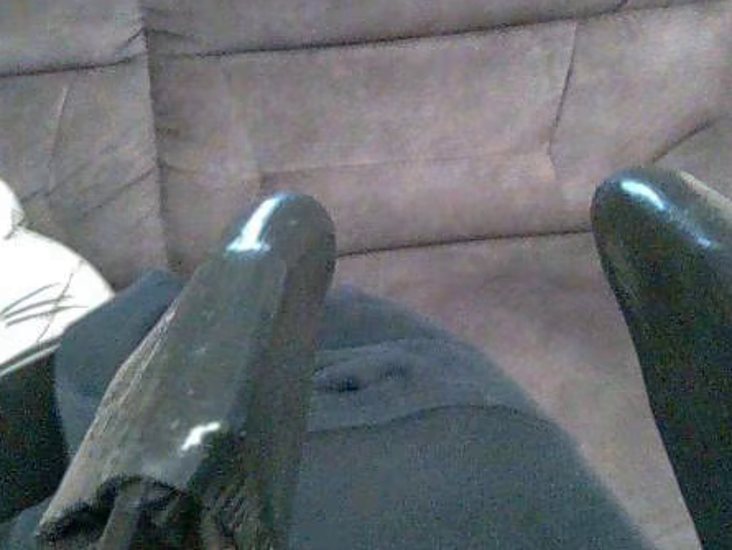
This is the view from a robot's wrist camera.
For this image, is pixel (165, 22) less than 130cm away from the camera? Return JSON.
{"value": true}

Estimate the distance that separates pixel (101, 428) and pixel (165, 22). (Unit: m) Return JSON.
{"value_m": 0.994}

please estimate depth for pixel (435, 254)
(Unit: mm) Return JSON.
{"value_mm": 937}

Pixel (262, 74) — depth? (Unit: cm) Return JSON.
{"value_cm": 93.9}

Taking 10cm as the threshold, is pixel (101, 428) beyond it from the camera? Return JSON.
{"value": false}

